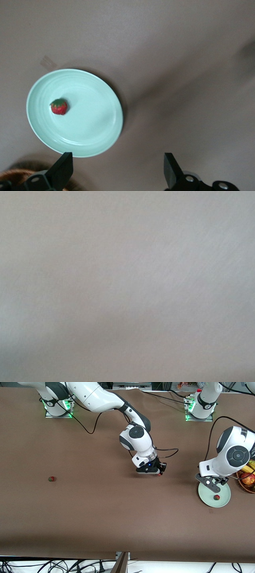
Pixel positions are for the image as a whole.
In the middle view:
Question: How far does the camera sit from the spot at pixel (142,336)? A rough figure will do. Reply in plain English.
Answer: The camera sees the spot at pixel (142,336) at a depth of 0.22 meters.

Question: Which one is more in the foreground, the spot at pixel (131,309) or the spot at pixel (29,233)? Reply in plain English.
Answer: Looking at the spot at pixel (131,309) and the spot at pixel (29,233), what sits nearer the lens is the spot at pixel (131,309).

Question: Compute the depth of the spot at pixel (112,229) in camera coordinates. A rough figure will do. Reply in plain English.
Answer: From where the picture was taken, the spot at pixel (112,229) is about 0.24 meters away.

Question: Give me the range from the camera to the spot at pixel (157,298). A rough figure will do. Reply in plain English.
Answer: The z-distance from the camera to the spot at pixel (157,298) is 0.22 meters.

